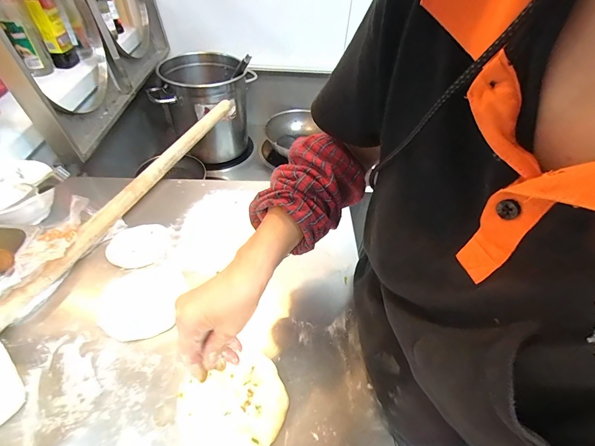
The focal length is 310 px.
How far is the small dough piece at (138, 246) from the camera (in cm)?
54.1
